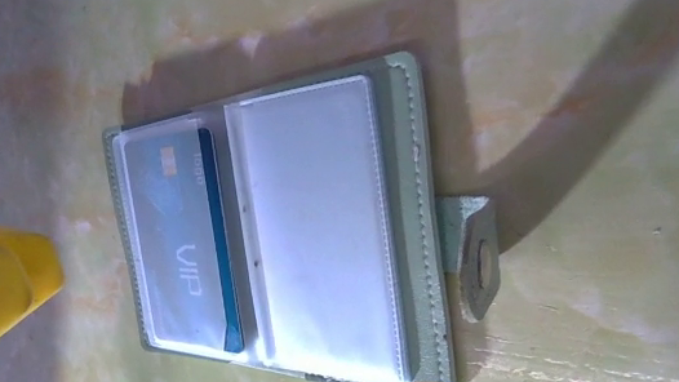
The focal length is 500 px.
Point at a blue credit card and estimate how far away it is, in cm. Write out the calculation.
Location: (172, 167)
Opposite edges: (167, 135), (198, 344)
Size in the image = sqrt((198 - 167)**2 + (344 - 135)**2) = 211 px
Real size ~ 8.5 cm
Depth = focal length * real size / size in the image = 500 * 8.5 / 211 = 20.1 cm
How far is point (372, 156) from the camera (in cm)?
14.5
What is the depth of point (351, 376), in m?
0.164
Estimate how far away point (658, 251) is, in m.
0.116
